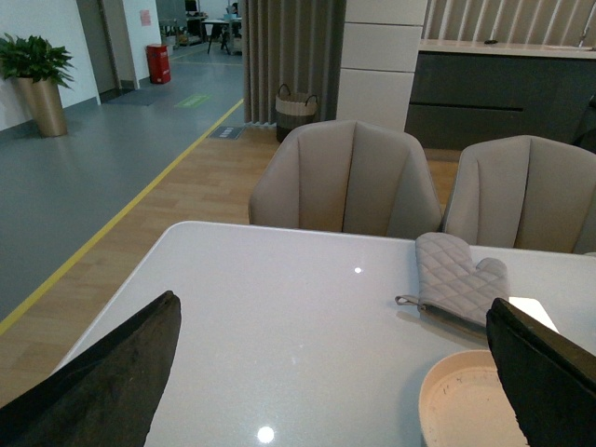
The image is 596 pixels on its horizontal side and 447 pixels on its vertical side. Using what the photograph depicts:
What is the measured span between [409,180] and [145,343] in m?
0.864

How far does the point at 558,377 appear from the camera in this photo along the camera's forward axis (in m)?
0.075

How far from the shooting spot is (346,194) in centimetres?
95.0

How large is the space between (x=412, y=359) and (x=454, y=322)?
10.2cm

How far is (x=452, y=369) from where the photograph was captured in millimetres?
467

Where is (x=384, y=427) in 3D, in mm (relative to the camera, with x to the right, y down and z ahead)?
(100, 230, 425)

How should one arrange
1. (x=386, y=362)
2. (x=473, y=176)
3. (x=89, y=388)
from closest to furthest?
(x=89, y=388)
(x=386, y=362)
(x=473, y=176)

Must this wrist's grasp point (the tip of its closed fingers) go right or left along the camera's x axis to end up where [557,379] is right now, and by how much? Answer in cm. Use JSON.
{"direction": "right", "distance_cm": 4.5}

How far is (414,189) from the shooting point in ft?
2.861

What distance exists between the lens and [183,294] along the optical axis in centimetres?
62.9

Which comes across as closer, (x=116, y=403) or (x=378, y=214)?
(x=116, y=403)

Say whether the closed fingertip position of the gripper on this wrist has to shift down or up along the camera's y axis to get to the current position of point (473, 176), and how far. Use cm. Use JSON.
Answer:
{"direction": "up", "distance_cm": 14.2}

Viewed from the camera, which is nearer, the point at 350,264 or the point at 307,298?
the point at 307,298

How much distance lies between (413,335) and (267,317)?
0.733 ft

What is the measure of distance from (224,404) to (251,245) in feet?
1.189

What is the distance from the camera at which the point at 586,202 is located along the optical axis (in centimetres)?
85.0

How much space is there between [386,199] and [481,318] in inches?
17.34

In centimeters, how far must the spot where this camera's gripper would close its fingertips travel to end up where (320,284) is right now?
55.9

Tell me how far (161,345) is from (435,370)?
44.1 centimetres

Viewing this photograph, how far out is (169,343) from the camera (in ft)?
0.306

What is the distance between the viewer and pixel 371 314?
0.592m

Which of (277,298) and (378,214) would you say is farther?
(378,214)

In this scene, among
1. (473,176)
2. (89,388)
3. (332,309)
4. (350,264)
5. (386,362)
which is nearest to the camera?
(89,388)

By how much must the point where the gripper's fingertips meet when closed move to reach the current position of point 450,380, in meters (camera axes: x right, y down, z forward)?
(0.184, 0.171, 0.364)

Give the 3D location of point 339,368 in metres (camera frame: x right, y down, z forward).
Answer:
(0.057, 0.188, 0.499)

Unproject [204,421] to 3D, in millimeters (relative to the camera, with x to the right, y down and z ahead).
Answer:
(-109, 226, 431)

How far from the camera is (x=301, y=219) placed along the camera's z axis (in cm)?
96.4
